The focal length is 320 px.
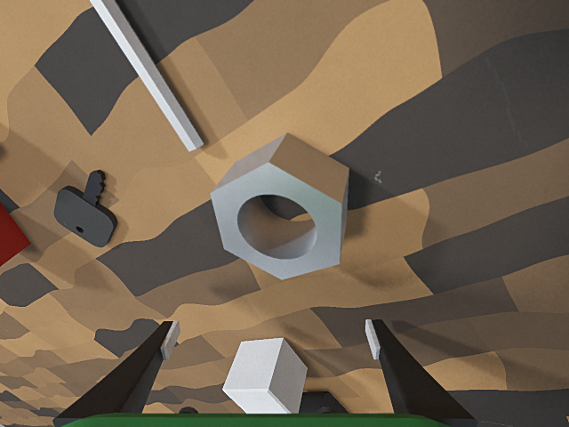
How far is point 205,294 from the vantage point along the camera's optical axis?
0.528 ft

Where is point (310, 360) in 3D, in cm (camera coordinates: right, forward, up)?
(1.4, 17.3, -8.0)

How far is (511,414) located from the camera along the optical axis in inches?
6.09

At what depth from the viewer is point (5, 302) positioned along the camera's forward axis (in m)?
0.234

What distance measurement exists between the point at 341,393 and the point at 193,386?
117 millimetres

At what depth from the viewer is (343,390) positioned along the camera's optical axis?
0.600 feet

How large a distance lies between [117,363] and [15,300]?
8.6cm

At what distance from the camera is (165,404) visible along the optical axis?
277 mm

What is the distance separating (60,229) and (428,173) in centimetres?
17.1

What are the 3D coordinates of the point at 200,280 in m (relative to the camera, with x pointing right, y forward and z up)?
(-0.041, 0.155, -0.033)

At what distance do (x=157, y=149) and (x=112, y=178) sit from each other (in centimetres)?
3.0

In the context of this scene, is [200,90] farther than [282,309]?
No

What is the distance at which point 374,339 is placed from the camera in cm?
11.9

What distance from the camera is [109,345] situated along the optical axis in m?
0.232

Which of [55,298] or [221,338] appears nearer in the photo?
[221,338]

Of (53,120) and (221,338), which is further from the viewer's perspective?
(221,338)

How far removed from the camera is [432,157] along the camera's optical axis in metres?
0.091
